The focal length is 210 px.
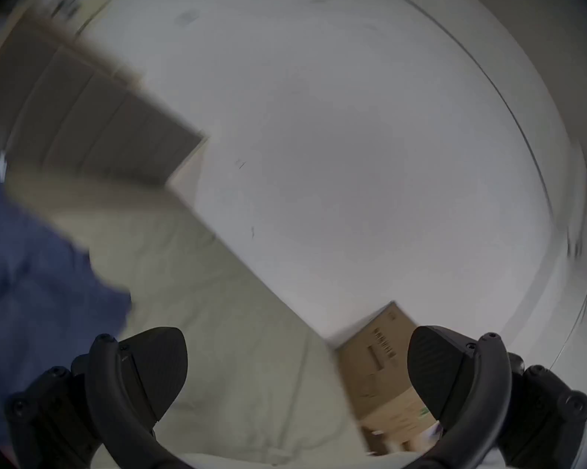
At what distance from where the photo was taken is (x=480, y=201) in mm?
1145

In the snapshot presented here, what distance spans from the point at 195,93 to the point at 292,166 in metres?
0.796

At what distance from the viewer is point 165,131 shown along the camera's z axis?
0.722 m

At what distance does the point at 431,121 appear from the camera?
1093 millimetres

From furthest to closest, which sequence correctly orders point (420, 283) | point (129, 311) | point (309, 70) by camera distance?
point (420, 283)
point (309, 70)
point (129, 311)

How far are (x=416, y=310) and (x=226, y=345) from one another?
1.267 metres

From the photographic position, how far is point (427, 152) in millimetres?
1116

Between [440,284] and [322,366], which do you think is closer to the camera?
[322,366]

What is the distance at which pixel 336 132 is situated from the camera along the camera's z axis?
1.098 metres

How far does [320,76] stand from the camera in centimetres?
105.3

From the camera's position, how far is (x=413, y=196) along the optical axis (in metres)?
1.145

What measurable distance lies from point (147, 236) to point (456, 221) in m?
1.698

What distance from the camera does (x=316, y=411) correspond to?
1.854 ft

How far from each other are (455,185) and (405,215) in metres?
0.482

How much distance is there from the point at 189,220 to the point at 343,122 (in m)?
1.005

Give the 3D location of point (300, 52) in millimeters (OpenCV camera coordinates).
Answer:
(39, -1177, 1026)

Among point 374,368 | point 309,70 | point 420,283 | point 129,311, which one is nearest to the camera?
point 129,311

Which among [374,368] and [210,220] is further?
[210,220]

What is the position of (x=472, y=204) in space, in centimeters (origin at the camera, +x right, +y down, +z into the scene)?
(128.3, -21.5, 114.8)

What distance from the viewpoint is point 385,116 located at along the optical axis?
42.92 inches

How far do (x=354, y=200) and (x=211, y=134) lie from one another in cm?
91.4

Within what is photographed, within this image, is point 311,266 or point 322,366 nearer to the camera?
point 322,366

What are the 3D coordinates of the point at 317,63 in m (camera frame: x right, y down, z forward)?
(0.146, -1.076, 1.040)
